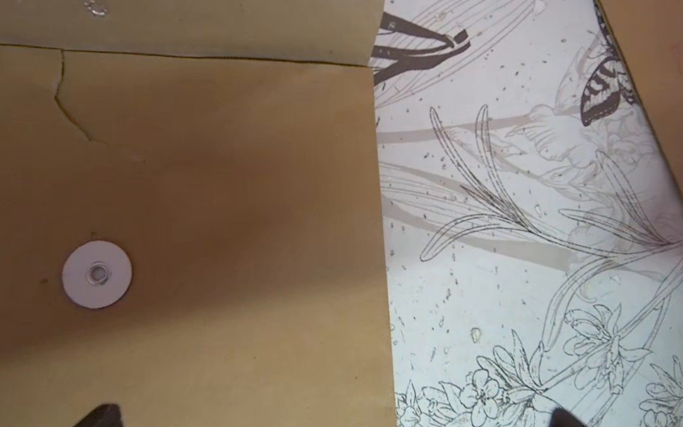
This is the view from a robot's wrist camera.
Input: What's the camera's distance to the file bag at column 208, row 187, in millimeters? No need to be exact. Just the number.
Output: 182
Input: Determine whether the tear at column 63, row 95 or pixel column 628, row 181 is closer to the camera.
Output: tear at column 63, row 95
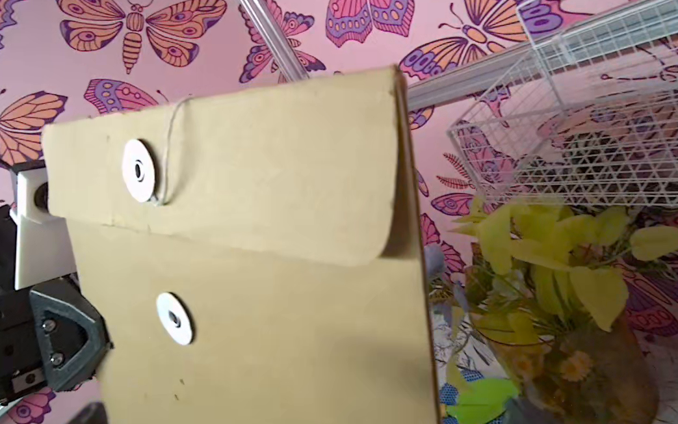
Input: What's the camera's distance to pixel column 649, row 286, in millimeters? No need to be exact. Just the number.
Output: 599
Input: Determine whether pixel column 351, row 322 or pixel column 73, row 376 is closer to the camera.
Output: pixel column 351, row 322
